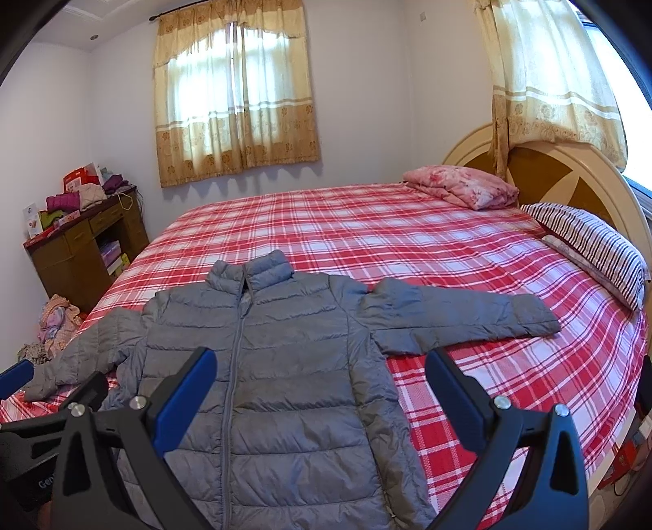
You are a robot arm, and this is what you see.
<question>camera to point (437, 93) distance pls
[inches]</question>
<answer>55.7 inches</answer>
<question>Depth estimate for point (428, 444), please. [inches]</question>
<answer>8.9 inches</answer>
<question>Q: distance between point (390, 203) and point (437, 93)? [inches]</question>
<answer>53.0 inches</answer>
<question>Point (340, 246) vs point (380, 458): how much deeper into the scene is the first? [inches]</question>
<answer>19.2 inches</answer>
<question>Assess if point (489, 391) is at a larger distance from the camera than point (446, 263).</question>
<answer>no</answer>
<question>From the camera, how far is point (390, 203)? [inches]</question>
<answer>41.3 inches</answer>
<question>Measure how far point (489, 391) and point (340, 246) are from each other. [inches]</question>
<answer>20.8 inches</answer>
